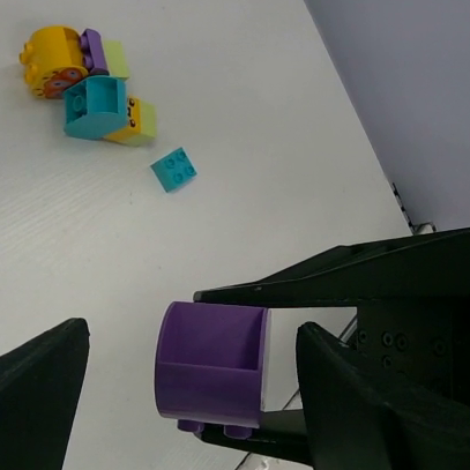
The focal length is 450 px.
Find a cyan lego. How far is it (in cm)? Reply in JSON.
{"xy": [96, 103], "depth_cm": 36.0}
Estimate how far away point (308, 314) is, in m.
0.56
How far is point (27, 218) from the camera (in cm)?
37.2
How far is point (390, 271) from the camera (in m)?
0.14
